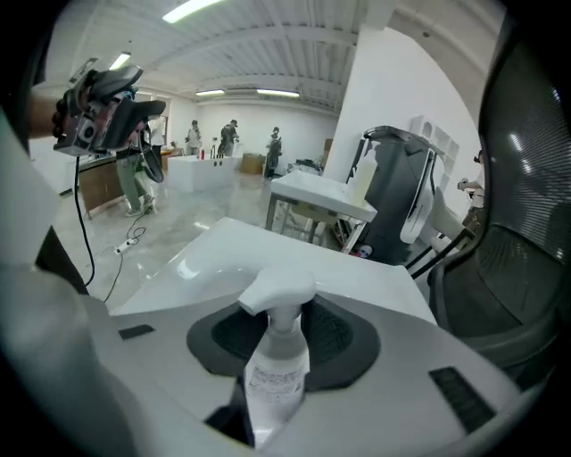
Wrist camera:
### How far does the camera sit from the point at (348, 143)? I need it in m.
1.13

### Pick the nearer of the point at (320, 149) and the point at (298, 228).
point at (298, 228)

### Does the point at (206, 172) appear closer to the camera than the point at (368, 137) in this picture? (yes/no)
No

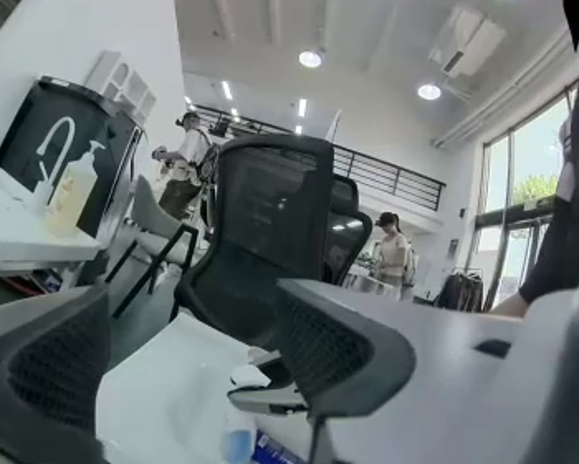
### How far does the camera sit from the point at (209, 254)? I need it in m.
0.90

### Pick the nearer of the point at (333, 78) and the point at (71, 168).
point at (71, 168)

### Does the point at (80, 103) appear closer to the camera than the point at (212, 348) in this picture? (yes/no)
No

